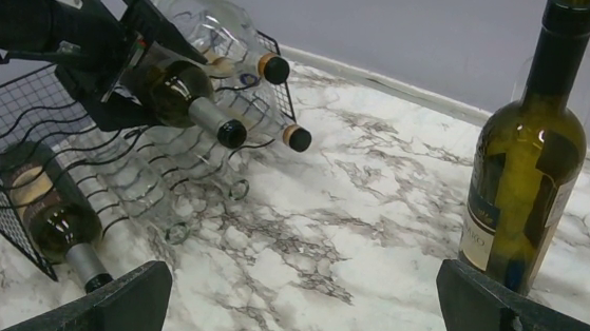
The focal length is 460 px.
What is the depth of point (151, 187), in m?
0.62
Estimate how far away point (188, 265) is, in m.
0.53
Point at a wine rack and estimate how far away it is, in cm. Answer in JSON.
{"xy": [27, 111], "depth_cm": 68.5}
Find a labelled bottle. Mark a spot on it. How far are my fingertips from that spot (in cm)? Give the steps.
Where the fingertips would meet: pixel (305, 269), depth ≈ 14.9 cm
Labelled bottle: pixel (248, 103), depth ≈ 63.3 cm
Forward = object depth - fingertip depth = 63.3 - 14.9 = 48.4 cm
Right of the fingertips ≈ -9.5 cm
Down from the fingertips ≈ -16.8 cm
Distance = sqrt(forward^2 + right^2 + down^2) = sqrt(48.4^2 + (-9.5)^2 + (-16.8)^2) = 52.1 cm
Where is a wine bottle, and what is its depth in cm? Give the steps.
Position in the image: (531, 142)
Opposite edges: (491, 114), (585, 154)
Apparent size = sqrt((585 - 491)^2 + (154 - 114)^2) = 102 px
Actual size ≈ 6.9 cm
Depth = focal length * actual size / apparent size = 460 * 6.9 / 102 = 31.1 cm
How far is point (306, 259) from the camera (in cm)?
51.7
